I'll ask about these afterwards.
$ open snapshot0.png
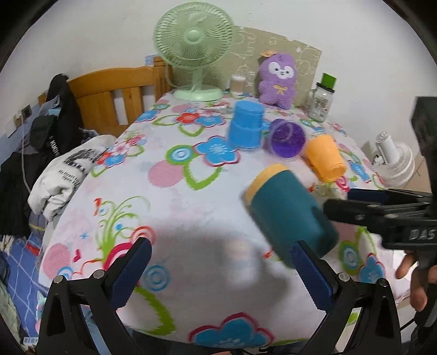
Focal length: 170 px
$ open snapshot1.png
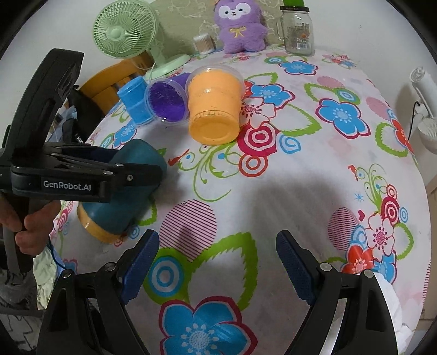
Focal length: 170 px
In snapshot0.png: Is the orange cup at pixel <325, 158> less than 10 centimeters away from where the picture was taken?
no

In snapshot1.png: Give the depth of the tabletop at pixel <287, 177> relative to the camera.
15 centimeters

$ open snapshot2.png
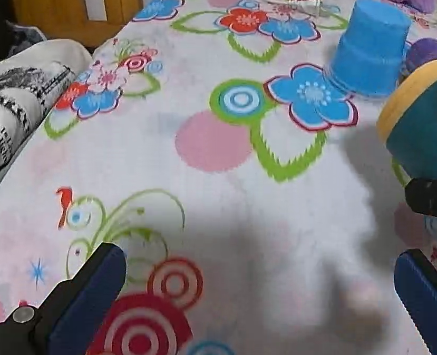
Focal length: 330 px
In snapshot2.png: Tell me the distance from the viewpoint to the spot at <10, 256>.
17 centimeters

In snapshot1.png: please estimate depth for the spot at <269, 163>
16 centimeters

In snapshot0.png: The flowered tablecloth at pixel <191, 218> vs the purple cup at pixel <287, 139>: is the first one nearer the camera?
yes

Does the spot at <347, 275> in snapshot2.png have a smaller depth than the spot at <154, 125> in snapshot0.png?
yes

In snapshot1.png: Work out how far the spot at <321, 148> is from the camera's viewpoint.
15 centimeters

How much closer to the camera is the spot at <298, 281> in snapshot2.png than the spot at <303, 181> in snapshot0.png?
9 centimeters

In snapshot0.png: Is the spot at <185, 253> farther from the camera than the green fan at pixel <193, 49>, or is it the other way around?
the green fan at pixel <193, 49>

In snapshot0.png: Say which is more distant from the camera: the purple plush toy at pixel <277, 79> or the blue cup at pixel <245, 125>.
the purple plush toy

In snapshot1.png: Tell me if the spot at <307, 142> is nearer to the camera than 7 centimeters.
no

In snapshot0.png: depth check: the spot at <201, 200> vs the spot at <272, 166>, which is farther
the spot at <201, 200>

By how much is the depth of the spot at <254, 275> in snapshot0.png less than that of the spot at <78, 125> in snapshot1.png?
52 centimeters

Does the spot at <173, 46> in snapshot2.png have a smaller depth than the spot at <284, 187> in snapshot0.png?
no

